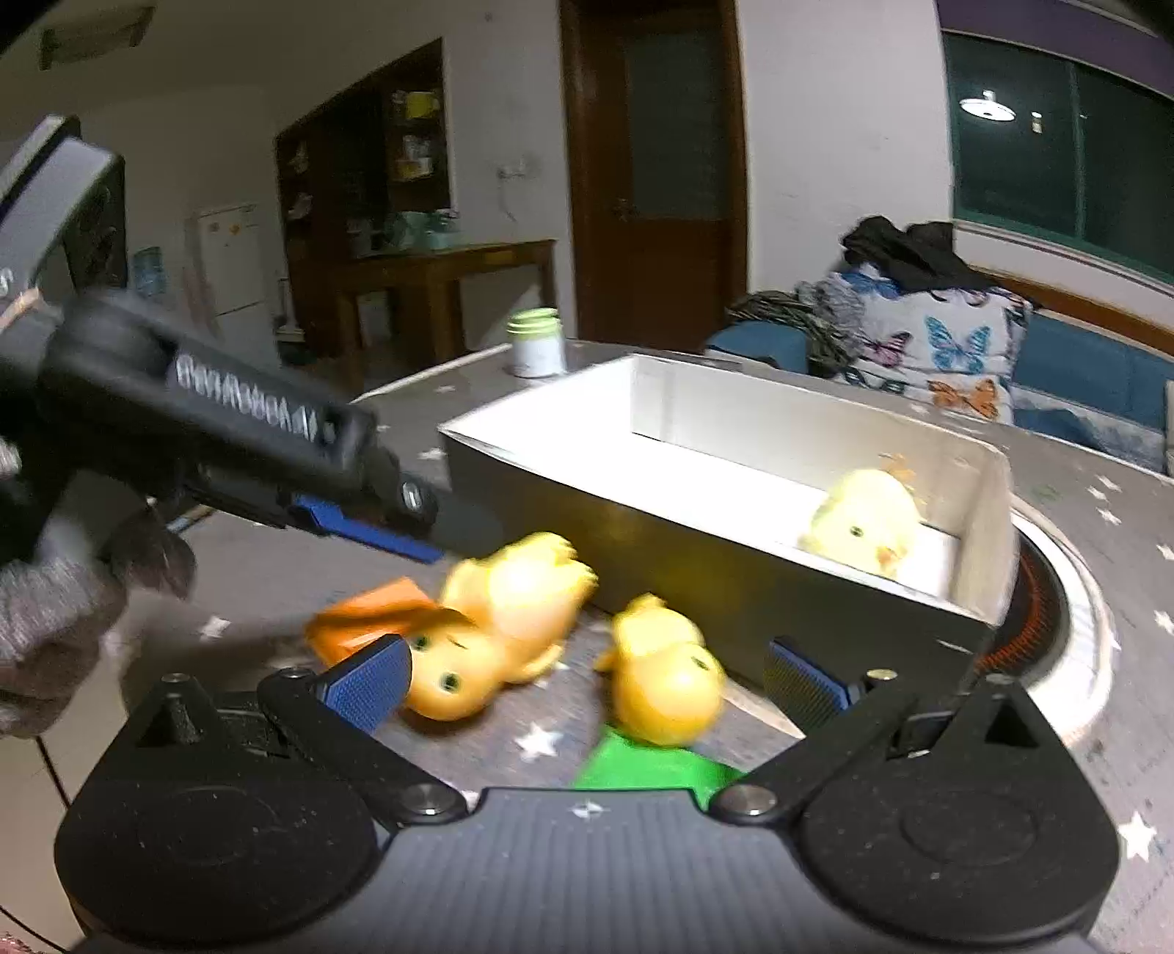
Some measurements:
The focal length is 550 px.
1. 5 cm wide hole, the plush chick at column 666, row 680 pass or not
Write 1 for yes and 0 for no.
1
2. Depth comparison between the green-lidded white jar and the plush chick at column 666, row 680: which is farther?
the green-lidded white jar
